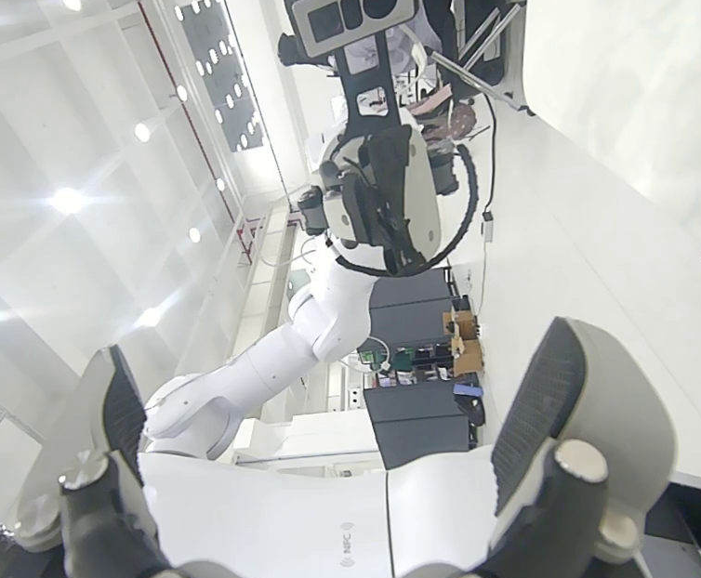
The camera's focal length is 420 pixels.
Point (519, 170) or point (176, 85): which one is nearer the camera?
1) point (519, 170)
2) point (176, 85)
1
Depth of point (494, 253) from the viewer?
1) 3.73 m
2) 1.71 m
1
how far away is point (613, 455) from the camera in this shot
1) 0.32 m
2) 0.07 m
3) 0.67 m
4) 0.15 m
2
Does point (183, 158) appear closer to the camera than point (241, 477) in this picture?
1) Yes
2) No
2
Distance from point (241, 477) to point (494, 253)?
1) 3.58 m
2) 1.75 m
1
